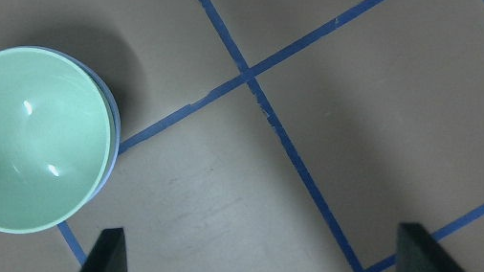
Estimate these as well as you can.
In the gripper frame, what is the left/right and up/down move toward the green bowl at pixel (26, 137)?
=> 20.5 centimetres left; 3.2 centimetres down.
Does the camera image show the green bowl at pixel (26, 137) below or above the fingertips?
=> Above.
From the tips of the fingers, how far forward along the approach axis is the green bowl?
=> Approximately 26.5 centimetres.
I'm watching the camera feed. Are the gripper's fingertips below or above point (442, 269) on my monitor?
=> Above.
